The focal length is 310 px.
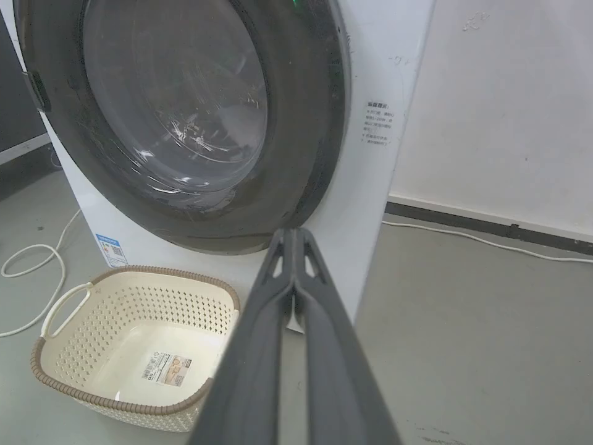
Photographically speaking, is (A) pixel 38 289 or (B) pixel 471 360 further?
(A) pixel 38 289

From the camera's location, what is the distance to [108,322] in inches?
23.29

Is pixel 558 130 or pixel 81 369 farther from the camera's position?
pixel 558 130

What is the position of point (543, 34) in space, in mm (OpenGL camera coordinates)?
(534, 406, -636)

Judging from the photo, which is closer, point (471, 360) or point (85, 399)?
point (85, 399)

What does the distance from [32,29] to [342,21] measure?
424 millimetres

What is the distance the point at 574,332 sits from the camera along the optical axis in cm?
67.3

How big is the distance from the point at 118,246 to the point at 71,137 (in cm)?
28.0

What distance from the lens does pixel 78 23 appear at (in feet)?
1.267

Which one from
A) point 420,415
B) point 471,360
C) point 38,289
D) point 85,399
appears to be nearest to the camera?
point 85,399

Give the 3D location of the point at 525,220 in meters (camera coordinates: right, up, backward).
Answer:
(0.662, 0.005, -0.878)

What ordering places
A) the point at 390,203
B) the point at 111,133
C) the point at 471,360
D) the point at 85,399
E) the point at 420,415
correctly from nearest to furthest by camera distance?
the point at 85,399 → the point at 111,133 → the point at 420,415 → the point at 471,360 → the point at 390,203

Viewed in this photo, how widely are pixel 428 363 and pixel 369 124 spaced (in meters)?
0.518

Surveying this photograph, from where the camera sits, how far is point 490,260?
2.808ft

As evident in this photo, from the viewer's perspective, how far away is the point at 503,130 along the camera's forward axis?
0.766 meters

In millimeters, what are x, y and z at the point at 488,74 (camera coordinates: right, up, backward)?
(454, 351, -711)

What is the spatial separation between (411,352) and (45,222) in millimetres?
1140

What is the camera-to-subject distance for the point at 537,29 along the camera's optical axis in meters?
0.635

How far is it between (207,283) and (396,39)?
1.586 feet

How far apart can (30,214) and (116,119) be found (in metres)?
0.798

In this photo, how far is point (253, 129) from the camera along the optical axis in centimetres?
43.2

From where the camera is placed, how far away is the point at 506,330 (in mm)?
677

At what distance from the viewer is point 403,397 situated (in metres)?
0.561
